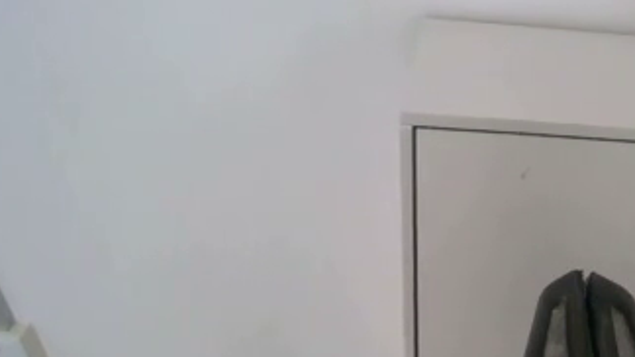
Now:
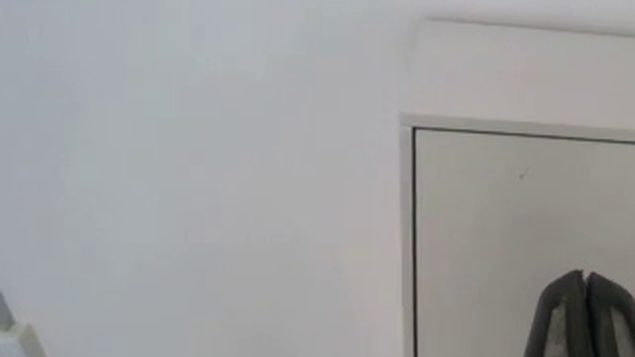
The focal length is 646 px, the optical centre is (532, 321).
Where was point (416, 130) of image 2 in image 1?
[417, 129]
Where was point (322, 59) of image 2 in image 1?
[322, 58]
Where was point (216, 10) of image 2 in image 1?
[216, 9]
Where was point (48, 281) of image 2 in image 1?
[48, 281]
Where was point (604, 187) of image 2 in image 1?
[605, 186]
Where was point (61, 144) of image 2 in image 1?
[61, 143]
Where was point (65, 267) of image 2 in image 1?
[66, 267]
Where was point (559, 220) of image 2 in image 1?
[559, 220]
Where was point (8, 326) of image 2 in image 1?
[9, 326]
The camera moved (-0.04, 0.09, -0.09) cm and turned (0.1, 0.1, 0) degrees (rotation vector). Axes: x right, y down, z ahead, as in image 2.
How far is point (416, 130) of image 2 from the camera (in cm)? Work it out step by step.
In image 1: (417, 129)
Lens distortion: small
With the camera's turn undone = (417, 129) rotated by (-0.1, -0.1, 0) degrees = (416, 130)
Disparity in x = 416 - 416 = 0 px, too small to triangulate
Estimated depth ≈ 45.2 cm
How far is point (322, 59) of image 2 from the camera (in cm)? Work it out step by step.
In image 1: (322, 58)
Lens distortion: small
With the camera's turn undone = (322, 58) rotated by (-0.1, -0.1, 0) degrees = (321, 59)
Disparity in x = 321 - 322 = -1 px, too small to triangulate
Estimated depth ≈ 69.8 cm
